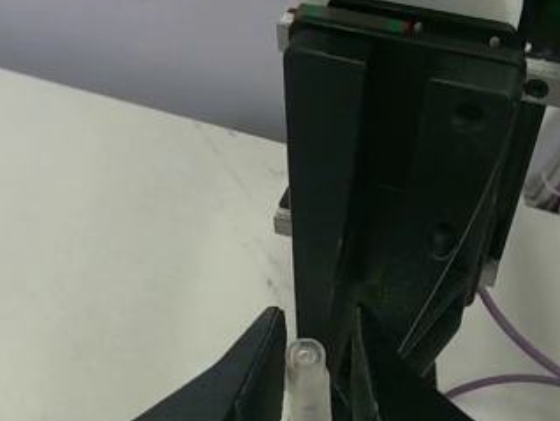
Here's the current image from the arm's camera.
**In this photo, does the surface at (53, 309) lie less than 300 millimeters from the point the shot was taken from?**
No.

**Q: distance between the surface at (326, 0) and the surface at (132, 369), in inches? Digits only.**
15.9

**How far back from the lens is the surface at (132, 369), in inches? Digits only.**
20.7

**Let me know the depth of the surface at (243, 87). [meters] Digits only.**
0.768

